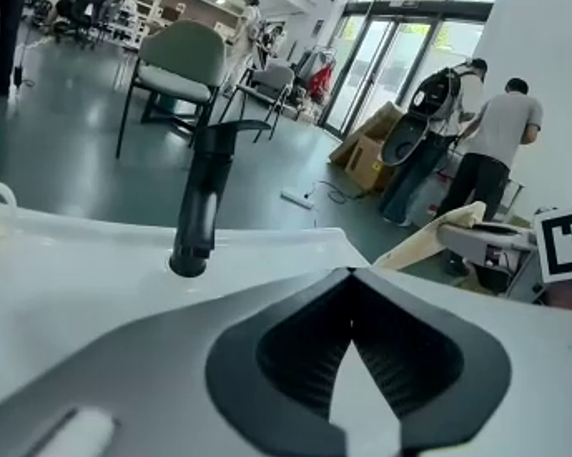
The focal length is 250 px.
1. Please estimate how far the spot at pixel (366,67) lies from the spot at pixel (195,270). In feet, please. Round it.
15 ft
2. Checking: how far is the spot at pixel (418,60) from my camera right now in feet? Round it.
9 ft
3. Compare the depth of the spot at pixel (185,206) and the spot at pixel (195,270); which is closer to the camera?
the spot at pixel (185,206)
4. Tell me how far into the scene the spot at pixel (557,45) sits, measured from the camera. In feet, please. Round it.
3 ft
